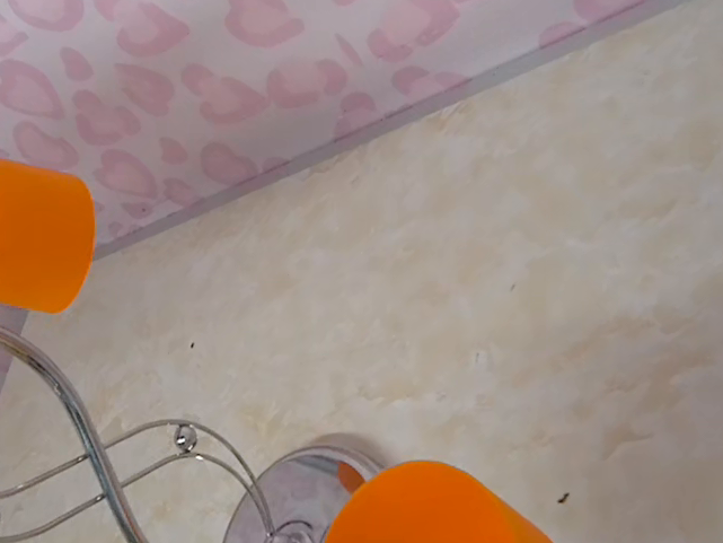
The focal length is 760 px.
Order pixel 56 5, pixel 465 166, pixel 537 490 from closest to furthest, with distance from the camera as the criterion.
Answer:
pixel 537 490 < pixel 465 166 < pixel 56 5

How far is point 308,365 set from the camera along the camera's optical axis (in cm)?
57.1

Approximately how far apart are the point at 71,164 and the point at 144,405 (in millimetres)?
285

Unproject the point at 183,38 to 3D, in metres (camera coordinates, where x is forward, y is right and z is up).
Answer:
(0.643, -0.156, 0.185)

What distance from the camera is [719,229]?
0.44 meters

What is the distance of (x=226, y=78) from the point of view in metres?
0.68

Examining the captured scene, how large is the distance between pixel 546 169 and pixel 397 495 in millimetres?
305

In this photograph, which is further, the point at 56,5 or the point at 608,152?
the point at 56,5

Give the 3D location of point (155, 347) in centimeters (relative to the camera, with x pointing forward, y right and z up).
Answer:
(71.0, -20.3, -7.0)

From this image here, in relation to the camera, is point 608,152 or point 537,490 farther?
point 608,152

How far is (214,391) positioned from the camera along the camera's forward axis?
62.2 centimetres

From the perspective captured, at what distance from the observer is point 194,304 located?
703mm

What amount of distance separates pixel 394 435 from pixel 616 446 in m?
0.14

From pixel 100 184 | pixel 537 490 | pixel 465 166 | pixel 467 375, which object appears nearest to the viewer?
pixel 537 490

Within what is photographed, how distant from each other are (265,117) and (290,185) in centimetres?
6.5

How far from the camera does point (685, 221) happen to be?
450 millimetres

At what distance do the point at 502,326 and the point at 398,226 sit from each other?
0.432ft

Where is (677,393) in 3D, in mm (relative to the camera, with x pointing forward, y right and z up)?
(407, 155, -59)

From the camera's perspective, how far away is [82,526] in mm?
643

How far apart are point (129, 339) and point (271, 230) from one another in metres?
0.19

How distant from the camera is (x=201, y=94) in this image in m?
0.70

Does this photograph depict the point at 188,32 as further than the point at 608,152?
Yes

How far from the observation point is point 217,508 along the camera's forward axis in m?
0.56
